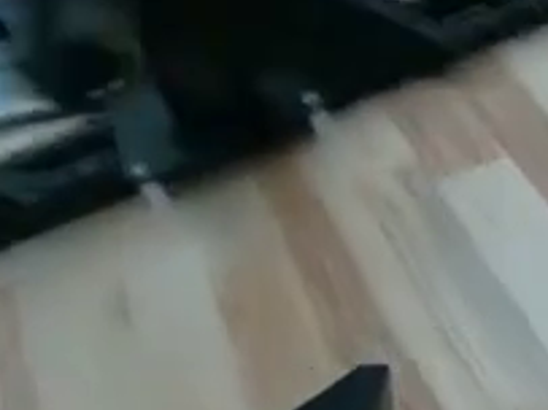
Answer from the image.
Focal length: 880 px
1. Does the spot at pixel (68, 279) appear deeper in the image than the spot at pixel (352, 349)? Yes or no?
yes
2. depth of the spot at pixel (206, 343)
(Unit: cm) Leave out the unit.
44.7
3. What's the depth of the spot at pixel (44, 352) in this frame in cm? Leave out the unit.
48.6
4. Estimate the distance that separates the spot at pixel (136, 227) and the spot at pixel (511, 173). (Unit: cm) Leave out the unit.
22.1
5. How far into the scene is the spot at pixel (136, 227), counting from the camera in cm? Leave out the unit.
54.2
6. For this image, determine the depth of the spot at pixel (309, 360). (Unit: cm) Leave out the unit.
41.4
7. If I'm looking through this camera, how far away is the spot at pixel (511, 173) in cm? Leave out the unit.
46.4
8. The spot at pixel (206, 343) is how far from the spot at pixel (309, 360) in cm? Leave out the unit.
5.8
